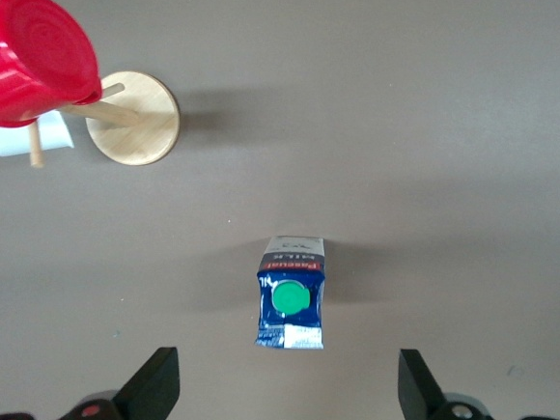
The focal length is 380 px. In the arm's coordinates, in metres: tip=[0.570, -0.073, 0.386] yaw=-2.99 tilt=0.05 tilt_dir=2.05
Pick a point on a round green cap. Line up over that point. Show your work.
Round green cap: pixel (291, 295)
Where the gripper would land: (299, 252)
Gap right in the image ≈ -0.007 m
Gap up in the image ≈ -0.028 m
Image right, in the arm's axes = (cos(yaw), sin(yaw)) = (cos(-2.99), sin(-2.99)) = (-0.989, -0.151)
Image up, in the arm's axes = (-sin(yaw), cos(yaw)) = (0.151, -0.989)
Move = gap right × image right + gap up × image up = -0.007 × (-0.989, -0.151) + (-0.028) × (0.151, -0.989) = (0.003, 0.029) m
Goal = tip + move = (0.570, -0.073) + (0.003, 0.029) = (0.573, -0.044) m
Length of the move = √(0.003² + 0.029²) = 0.029 m
Lined up to begin with (within 0.02 m)? 0.029 ≥ 0.02, so no
